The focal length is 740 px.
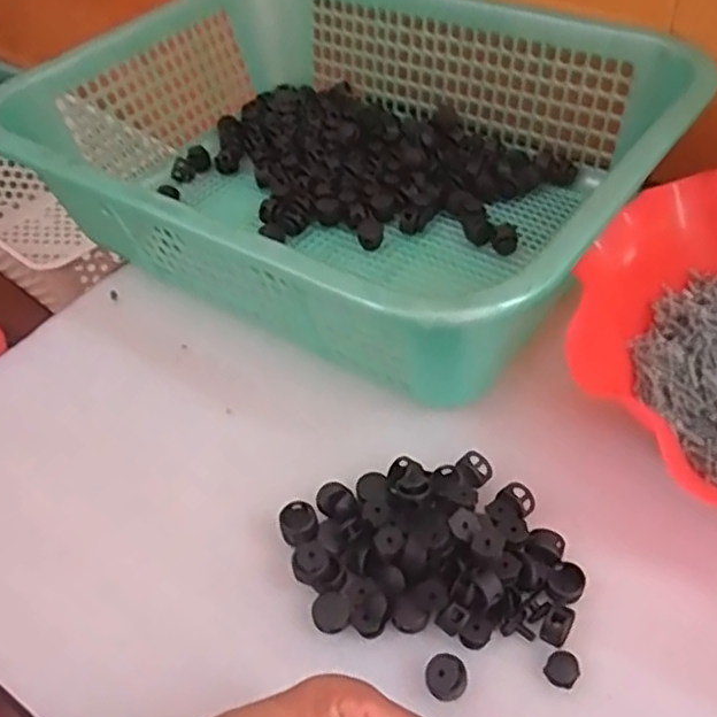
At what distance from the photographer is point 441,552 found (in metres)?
0.315

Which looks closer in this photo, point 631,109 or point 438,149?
point 631,109

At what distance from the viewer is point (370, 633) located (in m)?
0.314

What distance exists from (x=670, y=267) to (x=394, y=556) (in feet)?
0.772

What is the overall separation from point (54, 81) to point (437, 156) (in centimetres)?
26.3

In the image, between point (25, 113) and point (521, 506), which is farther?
point (25, 113)

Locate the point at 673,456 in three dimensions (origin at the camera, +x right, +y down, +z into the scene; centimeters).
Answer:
(12.7, 4.0, 29.2)

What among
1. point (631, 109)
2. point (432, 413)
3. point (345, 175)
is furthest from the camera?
point (345, 175)

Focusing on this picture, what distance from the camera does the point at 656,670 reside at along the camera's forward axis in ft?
0.975

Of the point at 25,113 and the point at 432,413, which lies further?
the point at 25,113

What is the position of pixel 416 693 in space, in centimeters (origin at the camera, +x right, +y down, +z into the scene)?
(2.4, 14.0, 30.2)

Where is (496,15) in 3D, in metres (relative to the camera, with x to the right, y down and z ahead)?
(0.098, -0.240, 0.531)

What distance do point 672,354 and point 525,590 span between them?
0.148m

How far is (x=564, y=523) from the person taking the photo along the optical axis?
34.4cm

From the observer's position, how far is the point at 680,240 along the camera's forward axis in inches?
16.55

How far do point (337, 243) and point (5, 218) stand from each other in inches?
25.09

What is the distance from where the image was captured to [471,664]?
0.306 metres

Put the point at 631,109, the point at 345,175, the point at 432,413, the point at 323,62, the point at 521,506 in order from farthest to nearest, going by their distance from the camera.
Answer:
1. the point at 323,62
2. the point at 345,175
3. the point at 631,109
4. the point at 432,413
5. the point at 521,506

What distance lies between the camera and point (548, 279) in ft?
1.033

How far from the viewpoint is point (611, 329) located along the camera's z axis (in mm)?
383

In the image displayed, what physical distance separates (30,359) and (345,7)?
35.5 cm

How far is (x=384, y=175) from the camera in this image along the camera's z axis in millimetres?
527

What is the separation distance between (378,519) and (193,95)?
1.353ft
